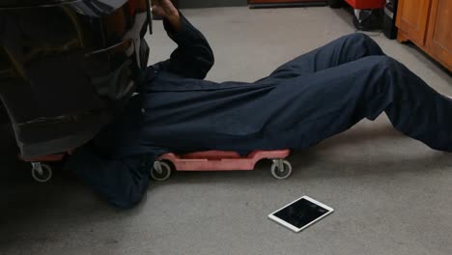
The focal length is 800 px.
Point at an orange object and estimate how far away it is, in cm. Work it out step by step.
Pixel: (220, 159)
Edge pixels: (157, 159), (288, 155)
Size in the image = √((288 − 157)² + (159 − 155)²) = 131 px
Actual size ≈ 49.2 cm
Distance = focal length × actual size / size in the image = 800 × 49.2 / 131 = 300.5 cm
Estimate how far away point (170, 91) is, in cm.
306.2
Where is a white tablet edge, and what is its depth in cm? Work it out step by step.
Pixel: (305, 226)
Edge pixels: (268, 217), (333, 209)
Size in the image = √((333 − 268)² + (217 − 209)²) = 65 px
Actual size ≈ 22.9 cm
Distance = focal length × actual size / size in the image = 800 × 22.9 / 65 = 281.8 cm
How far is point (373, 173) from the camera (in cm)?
306.1
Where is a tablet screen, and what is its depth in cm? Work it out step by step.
Pixel: (301, 212)
Edge pixels: (274, 215), (330, 211)
Size in the image = √((330 − 274)² + (215 − 211)²) = 56 px
Actual size ≈ 19.8 cm
Distance = focal length × actual size / size in the image = 800 × 19.8 / 56 = 282.9 cm
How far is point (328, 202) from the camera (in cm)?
289.5
